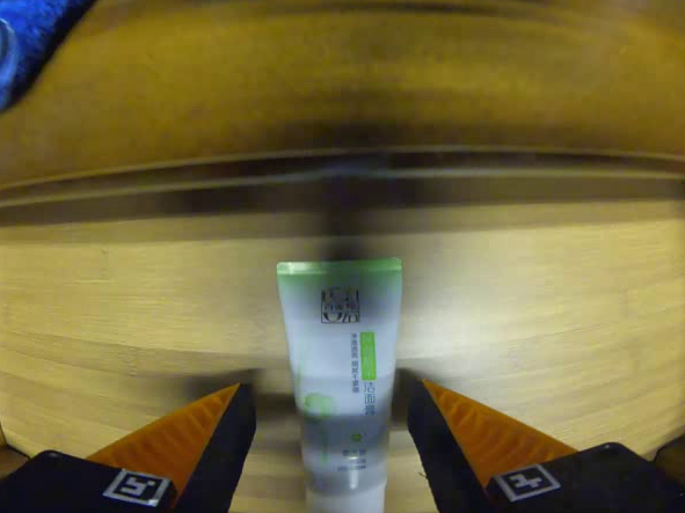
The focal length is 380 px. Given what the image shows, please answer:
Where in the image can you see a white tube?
(340, 383)

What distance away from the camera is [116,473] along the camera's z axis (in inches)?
2.49

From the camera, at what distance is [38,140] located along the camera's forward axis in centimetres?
7.0

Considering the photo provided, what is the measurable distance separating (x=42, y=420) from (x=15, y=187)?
0.204 m

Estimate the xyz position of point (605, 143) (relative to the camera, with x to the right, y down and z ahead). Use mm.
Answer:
(58, -27, 65)

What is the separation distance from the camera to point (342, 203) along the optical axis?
166 mm

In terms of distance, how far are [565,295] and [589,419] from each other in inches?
3.26

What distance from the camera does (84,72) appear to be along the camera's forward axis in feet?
0.242

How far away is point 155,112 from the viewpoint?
0.069 meters

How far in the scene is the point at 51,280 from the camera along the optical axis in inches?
6.73

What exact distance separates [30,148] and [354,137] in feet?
0.272

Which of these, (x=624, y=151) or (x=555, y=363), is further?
(x=555, y=363)

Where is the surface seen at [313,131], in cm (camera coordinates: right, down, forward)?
(-0.5, -2.7, 6.7)

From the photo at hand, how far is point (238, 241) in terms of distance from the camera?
16.8 cm

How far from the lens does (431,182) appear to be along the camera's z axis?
16.6cm

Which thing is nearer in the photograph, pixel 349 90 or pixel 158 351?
pixel 349 90
